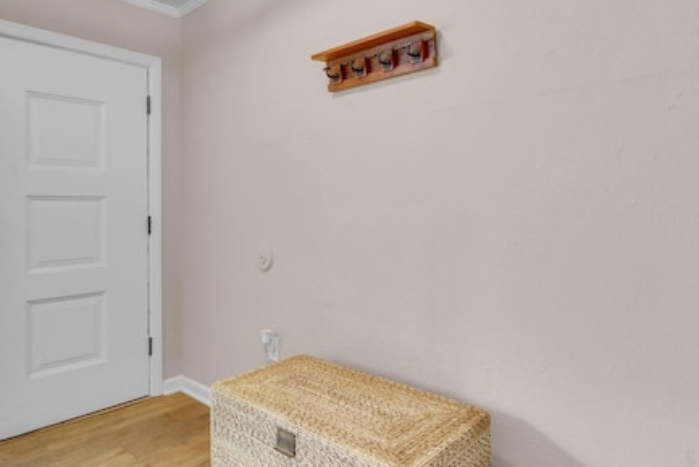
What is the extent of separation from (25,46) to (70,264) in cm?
112

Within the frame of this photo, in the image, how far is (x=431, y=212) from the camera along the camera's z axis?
5.49 feet

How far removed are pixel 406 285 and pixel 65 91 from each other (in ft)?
6.50

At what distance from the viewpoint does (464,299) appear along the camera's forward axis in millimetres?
1616

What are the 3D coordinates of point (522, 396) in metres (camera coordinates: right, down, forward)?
(0.52, 0.49, 1.51)

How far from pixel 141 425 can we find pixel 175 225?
1117 mm

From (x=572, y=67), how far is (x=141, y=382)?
2626 millimetres

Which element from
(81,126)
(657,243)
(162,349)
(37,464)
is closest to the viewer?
(657,243)

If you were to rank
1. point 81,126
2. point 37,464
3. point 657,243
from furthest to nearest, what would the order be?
point 81,126
point 37,464
point 657,243

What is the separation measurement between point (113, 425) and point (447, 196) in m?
2.06

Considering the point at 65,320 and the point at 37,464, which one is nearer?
the point at 37,464

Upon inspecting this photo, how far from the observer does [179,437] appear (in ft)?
7.45

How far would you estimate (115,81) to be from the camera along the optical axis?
8.00ft

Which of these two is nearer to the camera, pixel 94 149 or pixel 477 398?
pixel 477 398

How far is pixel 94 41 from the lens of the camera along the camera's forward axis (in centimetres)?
234

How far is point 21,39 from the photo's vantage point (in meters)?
2.10

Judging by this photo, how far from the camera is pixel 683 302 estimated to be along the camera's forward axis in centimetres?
125

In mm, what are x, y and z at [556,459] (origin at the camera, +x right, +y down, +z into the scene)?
(593, 654, 1456)

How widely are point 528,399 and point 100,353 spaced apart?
216 cm

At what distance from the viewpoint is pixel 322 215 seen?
2014mm

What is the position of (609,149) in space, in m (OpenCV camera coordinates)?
(0.70, -0.23, 1.33)

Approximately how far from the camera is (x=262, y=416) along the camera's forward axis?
150 cm

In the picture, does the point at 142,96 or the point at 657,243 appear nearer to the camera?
the point at 657,243
